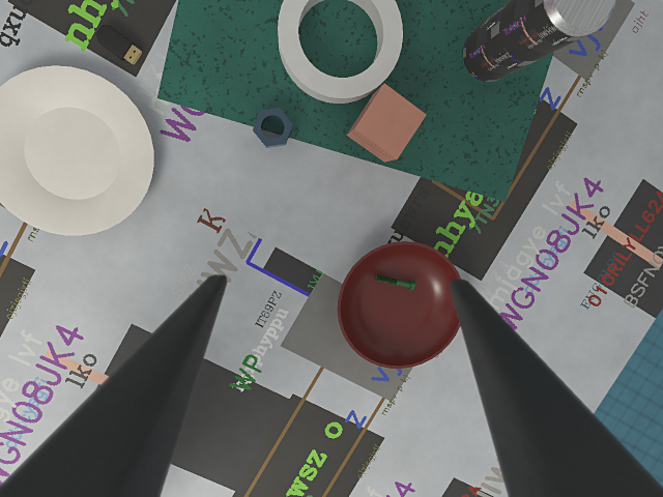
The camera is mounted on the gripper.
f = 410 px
Let me know the depth of the plate seen at (71, 151).
37.1cm

Work out whether the bolt seen at (397, 282) or the block seen at (386, 124) is the more distant one.
the bolt

What distance separates pixel (420, 150) from the plate seen at (71, 151)?
32.5cm

Compute the depth of the can seen at (529, 33) in camera coordinates.
30.0cm

Range to the bowl seen at (396, 310)?
43.0cm

depth of pixel (276, 0)
37.5cm

